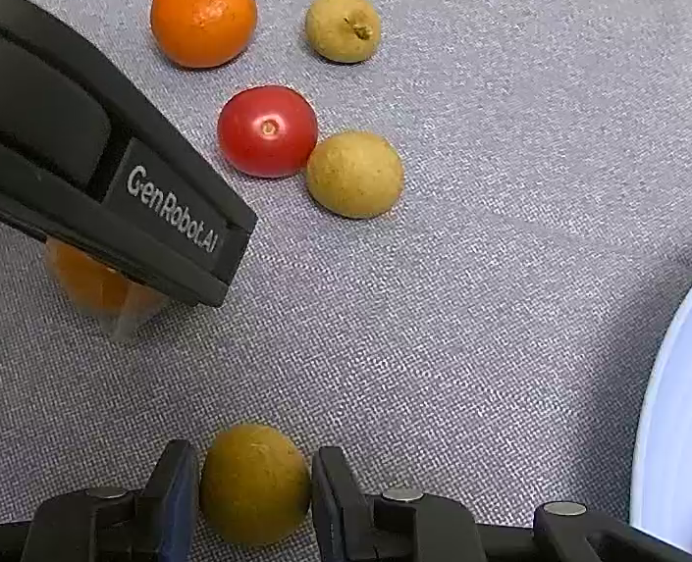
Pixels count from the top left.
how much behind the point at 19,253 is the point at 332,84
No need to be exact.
4 centimetres

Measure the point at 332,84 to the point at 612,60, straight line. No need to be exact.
11 centimetres

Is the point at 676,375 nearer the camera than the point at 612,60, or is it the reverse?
the point at 676,375

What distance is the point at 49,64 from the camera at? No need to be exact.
7 centimetres

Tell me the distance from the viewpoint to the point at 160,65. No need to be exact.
26 centimetres

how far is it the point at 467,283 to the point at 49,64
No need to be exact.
16 centimetres

